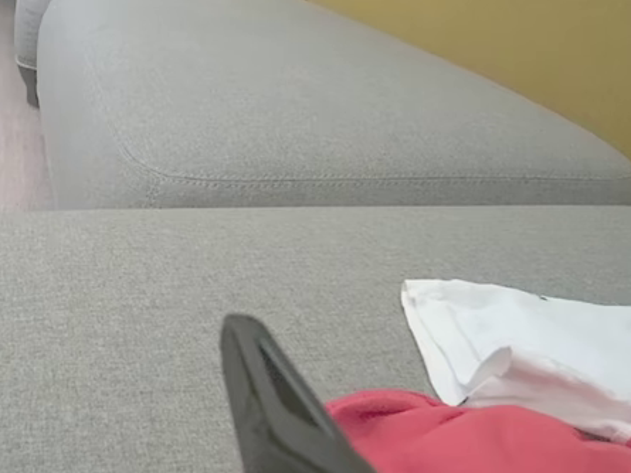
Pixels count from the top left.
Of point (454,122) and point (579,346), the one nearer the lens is point (579,346).
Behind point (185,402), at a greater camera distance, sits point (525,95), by 31 inches.
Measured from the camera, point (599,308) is 15 inches away.
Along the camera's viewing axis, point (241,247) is 16 inches out.
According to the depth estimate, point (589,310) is 15 inches from the camera.
